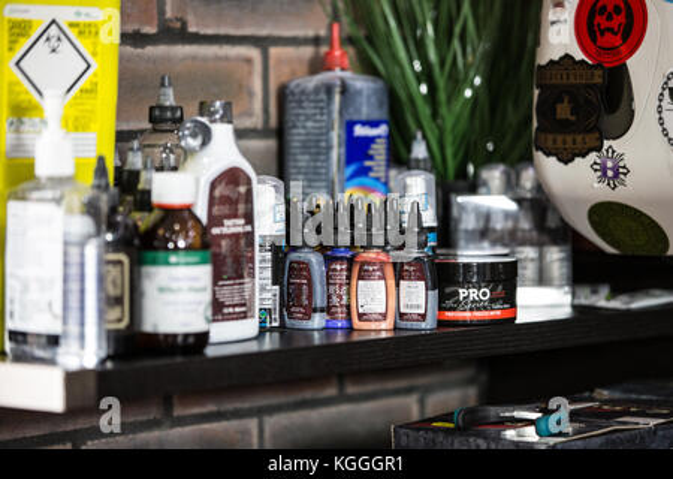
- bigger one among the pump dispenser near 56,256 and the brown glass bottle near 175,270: the pump dispenser
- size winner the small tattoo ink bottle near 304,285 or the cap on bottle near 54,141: the small tattoo ink bottle
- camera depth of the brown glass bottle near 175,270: 1.4 m
